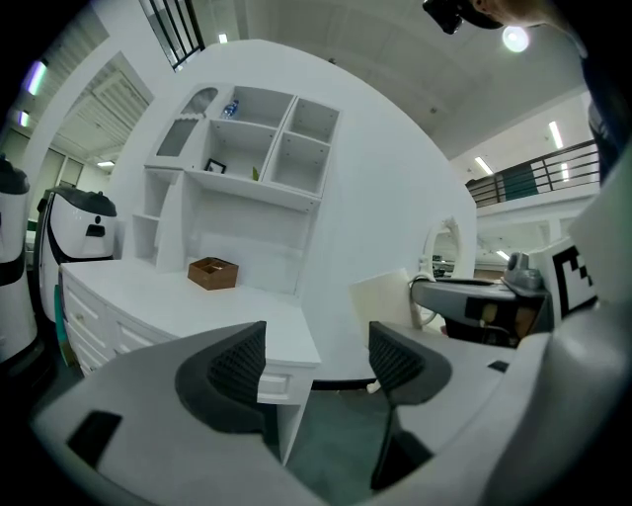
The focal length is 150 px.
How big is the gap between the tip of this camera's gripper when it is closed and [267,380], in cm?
32.5

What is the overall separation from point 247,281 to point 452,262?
179.1cm

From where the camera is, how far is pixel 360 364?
38.27 inches

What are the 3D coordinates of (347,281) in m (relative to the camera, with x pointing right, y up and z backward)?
(0.195, -0.189, -0.942)

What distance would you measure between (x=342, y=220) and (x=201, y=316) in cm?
86.0

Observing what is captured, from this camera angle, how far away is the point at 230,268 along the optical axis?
25.81 inches

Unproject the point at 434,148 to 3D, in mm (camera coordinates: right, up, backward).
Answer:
(1246, 1101, -1153)

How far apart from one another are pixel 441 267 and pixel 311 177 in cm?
135.5

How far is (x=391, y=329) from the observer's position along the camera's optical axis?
7.3 cm

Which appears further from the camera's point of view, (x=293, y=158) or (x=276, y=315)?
(x=293, y=158)

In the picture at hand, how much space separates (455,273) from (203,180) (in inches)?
83.56

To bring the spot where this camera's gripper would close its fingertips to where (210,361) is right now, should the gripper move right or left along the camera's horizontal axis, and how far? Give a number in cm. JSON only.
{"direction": "left", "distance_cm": 4.7}

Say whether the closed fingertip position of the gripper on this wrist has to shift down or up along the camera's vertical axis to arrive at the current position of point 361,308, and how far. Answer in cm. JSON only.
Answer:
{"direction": "down", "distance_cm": 2.3}

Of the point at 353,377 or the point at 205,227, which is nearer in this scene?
the point at 205,227

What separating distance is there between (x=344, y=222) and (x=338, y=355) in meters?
0.924

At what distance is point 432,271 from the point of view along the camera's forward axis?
3.381 ft

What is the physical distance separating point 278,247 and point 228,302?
1.478 feet

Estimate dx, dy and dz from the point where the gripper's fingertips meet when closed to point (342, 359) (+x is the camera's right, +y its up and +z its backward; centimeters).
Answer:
(17.6, -72.5, -82.9)

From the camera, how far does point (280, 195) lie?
0.698m

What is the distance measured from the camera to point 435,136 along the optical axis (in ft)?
10.231

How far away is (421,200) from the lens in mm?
1077

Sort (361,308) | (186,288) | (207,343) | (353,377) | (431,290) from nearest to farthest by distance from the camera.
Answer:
(207,343) → (431,290) → (361,308) → (186,288) → (353,377)

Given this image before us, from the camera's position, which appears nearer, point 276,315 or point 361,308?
point 361,308

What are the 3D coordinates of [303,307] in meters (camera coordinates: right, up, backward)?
(-0.081, -0.345, -0.885)

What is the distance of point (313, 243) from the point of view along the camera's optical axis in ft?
2.180

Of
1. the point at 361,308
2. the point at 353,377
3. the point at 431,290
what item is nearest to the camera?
the point at 431,290

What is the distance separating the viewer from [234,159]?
784 mm
